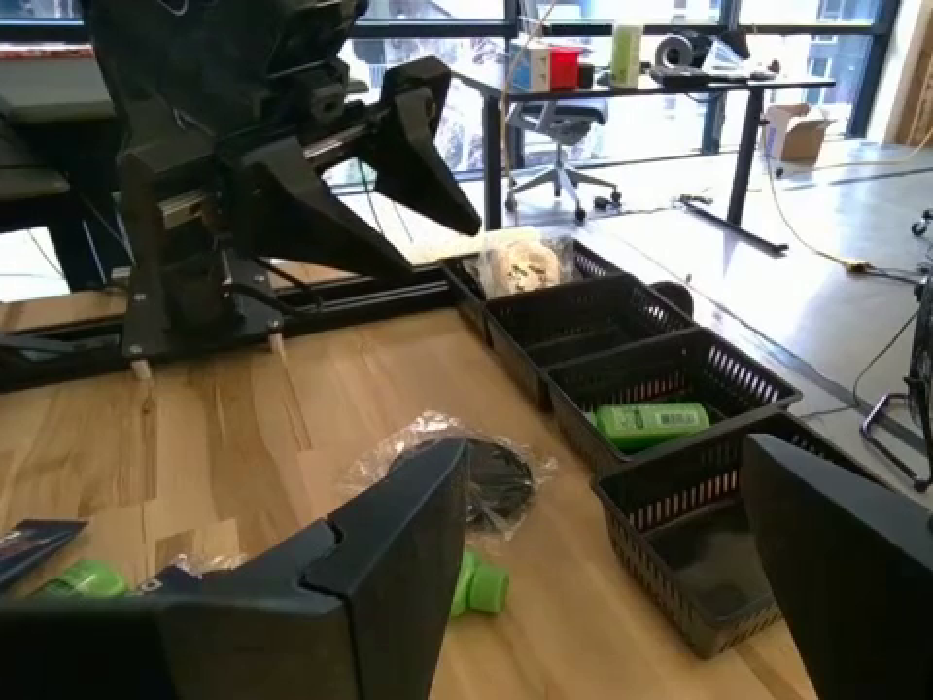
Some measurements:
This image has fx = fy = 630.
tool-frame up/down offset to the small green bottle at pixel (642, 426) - Down by 6.1 inches.
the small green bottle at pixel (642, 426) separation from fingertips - 13.7 inches.
